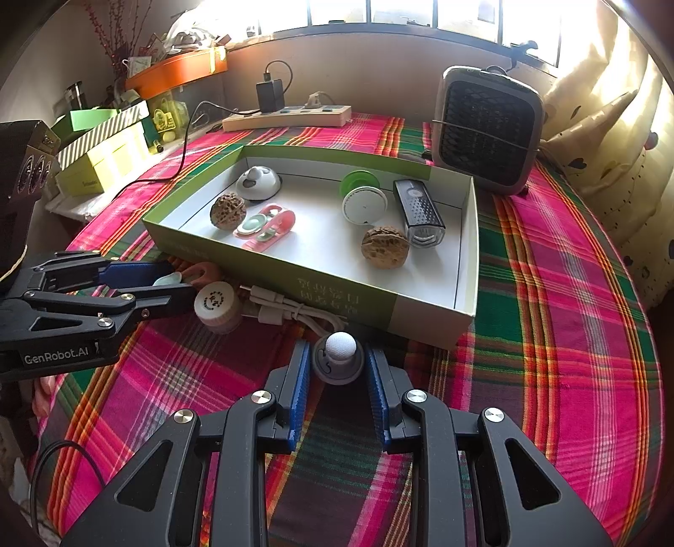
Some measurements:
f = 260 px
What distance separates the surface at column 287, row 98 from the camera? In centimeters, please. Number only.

50.5

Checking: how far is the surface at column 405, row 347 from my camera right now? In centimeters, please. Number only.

13.2

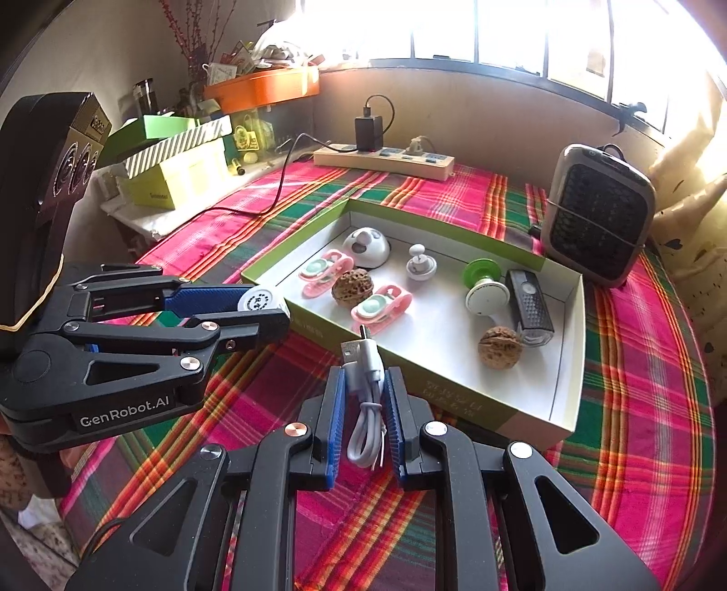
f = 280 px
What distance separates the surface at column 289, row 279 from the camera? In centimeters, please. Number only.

23.6

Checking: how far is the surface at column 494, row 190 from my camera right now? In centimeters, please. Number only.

38.0

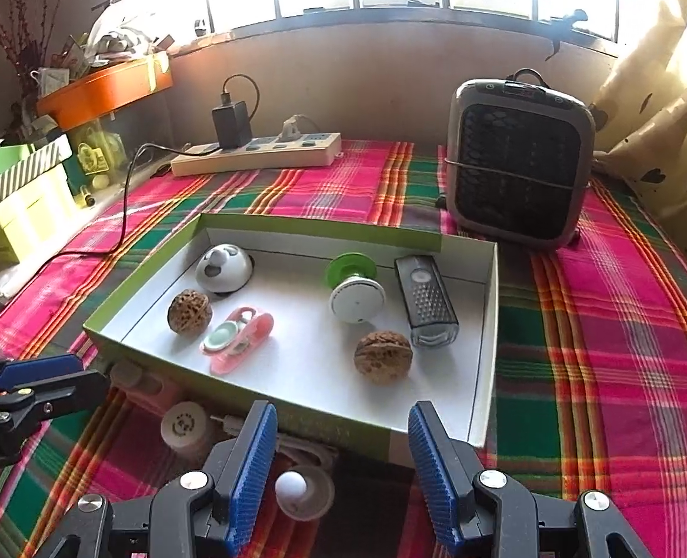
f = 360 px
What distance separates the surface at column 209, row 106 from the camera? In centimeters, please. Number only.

60.5

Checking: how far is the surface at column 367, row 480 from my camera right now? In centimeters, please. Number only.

14.5

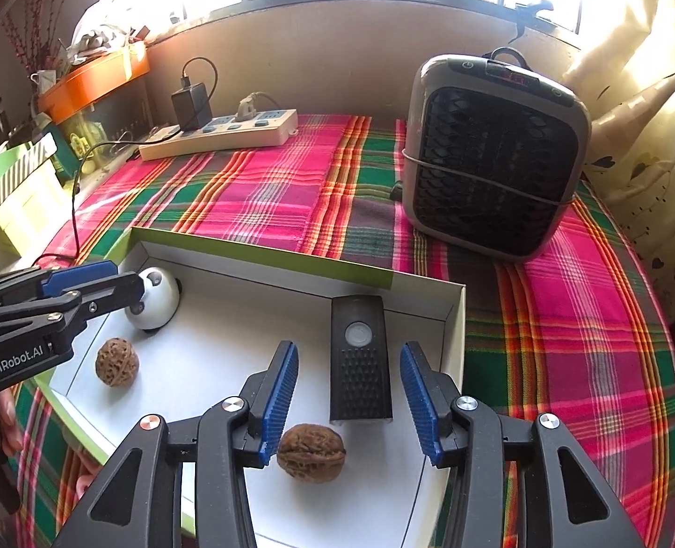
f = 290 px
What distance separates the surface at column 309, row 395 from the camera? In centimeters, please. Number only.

13.6

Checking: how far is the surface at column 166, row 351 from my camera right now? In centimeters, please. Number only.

15.2

